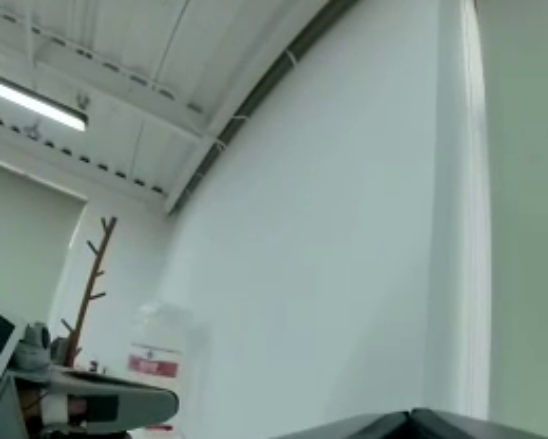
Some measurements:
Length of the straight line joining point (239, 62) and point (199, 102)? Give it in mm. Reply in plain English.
The 3D distance between point (239, 62) and point (199, 102) comes to 650 mm.
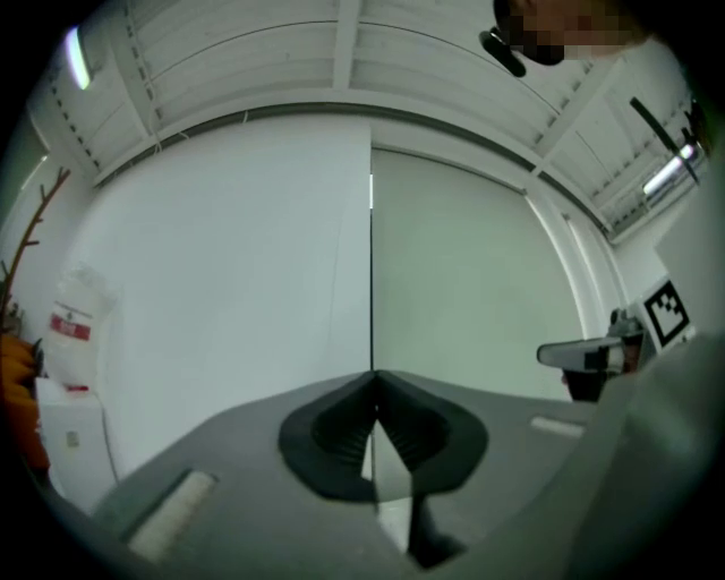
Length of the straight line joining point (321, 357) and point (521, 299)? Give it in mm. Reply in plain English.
The 3D distance between point (321, 357) and point (521, 299) comes to 1066 mm.
